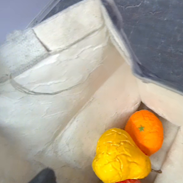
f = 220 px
Input: Along the viewing direction, how far away is the orange at x=145, y=132? Give it in centimetres.
Output: 35.0 cm
Input: Along the viewing direction, how far away is the spot at pixel x=45, y=103? Give it in centimetres.
Output: 26.7 cm
Input: Along the viewing direction, how far away is the yellow pear at x=120, y=158? Give it in centimetres.
Output: 31.5 cm
Input: Along the viewing direction, how far away is the spot at pixel x=173, y=172? Give it in centimetres.
Output: 33.9 cm
